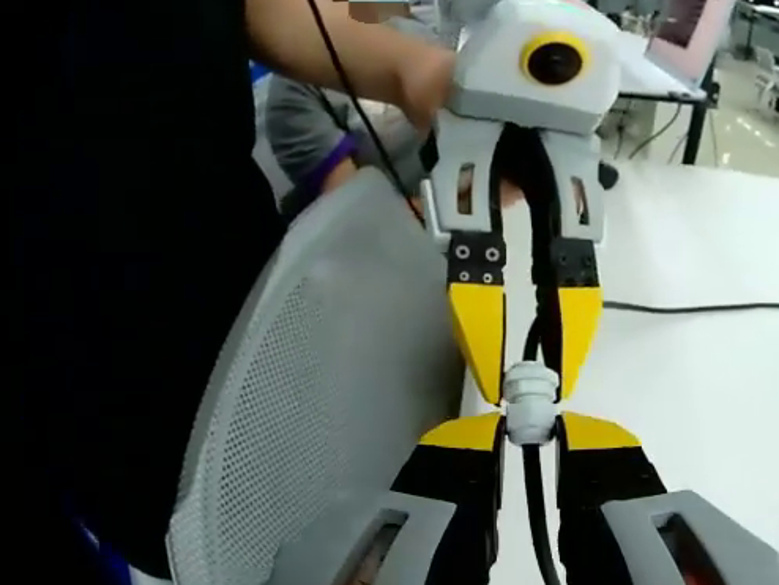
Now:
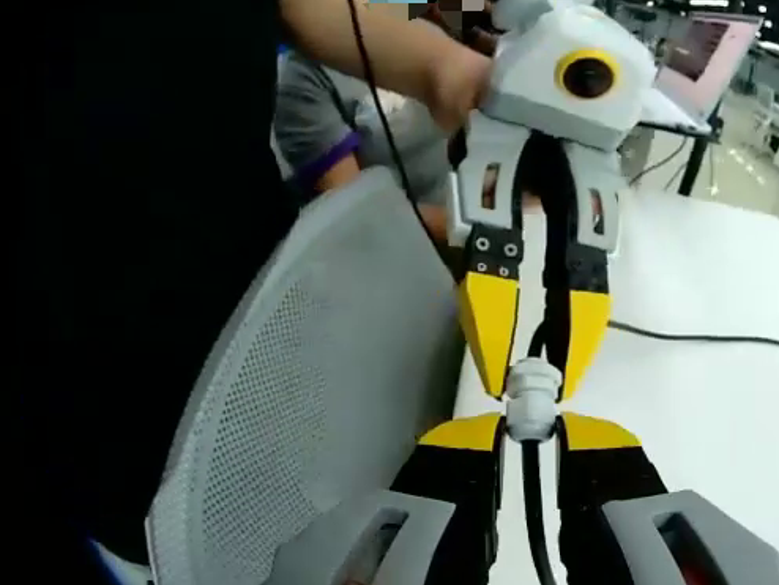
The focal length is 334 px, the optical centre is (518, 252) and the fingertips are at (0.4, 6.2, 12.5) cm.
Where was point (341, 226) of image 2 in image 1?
[333, 231]
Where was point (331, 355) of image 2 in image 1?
[337, 354]
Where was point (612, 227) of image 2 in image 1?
[597, 217]
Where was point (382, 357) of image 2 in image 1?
[387, 350]
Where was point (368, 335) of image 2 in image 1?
[371, 330]
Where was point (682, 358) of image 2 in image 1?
[691, 331]
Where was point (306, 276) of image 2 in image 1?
[304, 282]
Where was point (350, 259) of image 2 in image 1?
[348, 261]
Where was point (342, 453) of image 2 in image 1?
[353, 447]
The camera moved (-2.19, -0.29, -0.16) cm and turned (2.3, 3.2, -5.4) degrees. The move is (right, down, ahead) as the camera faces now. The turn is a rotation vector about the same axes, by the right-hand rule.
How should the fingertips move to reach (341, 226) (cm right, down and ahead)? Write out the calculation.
In image 1: (333, 231)
Lens distortion: too large to triangulate
Depth by eye ≈ 23.7 cm
Right of the camera ≈ -14.0 cm
Down from the camera ≈ -2.0 cm
From the fingertips = (right, down, depth) - fingertips = (-14.0, -2.0, 23.7) - (0.4, 6.2, 12.5) = (-14.4, -8.2, 11.2) cm
Would the fingertips close on that exact spot? no
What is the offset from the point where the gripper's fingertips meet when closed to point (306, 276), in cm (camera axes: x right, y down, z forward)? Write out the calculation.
In image 1: (304, 282)
Lens distortion: too large to triangulate
Depth by eye ≈ 20.3 cm
Right of the camera ≈ -15.1 cm
Down from the camera ≈ 1.8 cm
From the fingertips = (right, down, depth) - fingertips = (-15.1, 1.8, 20.3) - (0.4, 6.2, 12.5) = (-15.5, -4.4, 7.8) cm
Would the fingertips close on that exact spot? no
